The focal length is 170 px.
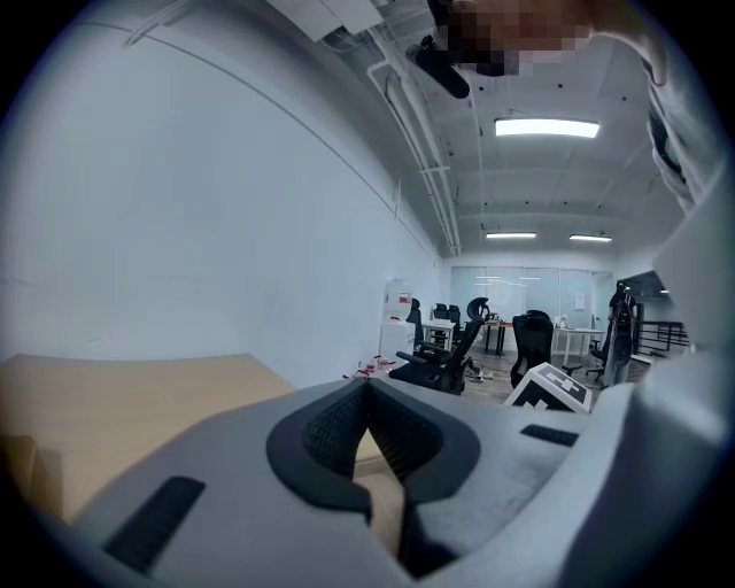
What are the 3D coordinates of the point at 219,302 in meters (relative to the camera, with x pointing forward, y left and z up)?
(0.604, 0.617, -0.033)

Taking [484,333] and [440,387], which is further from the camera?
[484,333]

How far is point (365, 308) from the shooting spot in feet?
5.157

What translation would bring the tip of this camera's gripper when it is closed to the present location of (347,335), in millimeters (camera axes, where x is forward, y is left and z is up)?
(1253, 162, -276)

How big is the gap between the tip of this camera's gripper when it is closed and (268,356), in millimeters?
899

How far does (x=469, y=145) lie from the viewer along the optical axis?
212.1 cm

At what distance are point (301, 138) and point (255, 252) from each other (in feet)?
2.628

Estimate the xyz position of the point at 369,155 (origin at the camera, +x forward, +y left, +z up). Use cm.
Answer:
(149.2, -2.6, 142.0)

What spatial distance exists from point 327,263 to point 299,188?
502 mm

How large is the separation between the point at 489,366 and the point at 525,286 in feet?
8.103

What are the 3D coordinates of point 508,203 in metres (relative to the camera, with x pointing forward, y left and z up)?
(3.307, -3.498, 2.257)

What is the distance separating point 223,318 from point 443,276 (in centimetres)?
494.2

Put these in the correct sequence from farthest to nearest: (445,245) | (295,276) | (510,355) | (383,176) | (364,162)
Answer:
1. (445,245)
2. (510,355)
3. (383,176)
4. (364,162)
5. (295,276)

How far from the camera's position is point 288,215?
2.825ft

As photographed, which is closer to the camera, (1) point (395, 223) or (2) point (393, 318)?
(2) point (393, 318)

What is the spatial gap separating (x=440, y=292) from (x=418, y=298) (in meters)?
2.032

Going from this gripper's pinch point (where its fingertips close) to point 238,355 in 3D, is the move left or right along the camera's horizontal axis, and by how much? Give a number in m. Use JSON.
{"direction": "left", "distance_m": 0.583}

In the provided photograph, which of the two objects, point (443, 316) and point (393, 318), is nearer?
point (393, 318)

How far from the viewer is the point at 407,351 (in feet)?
5.770

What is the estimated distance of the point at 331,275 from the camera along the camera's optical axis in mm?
1180

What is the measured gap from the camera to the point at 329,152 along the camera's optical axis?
3.439ft

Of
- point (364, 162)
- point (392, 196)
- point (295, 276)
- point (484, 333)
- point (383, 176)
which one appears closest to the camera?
point (295, 276)

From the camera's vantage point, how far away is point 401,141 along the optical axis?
78.75 inches

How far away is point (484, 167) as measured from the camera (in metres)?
2.478

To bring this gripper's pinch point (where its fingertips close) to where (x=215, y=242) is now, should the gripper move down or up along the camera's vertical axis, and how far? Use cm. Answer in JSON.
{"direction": "up", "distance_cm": 26.8}

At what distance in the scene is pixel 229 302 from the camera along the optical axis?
63.7 cm

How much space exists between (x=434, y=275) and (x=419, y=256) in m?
1.279
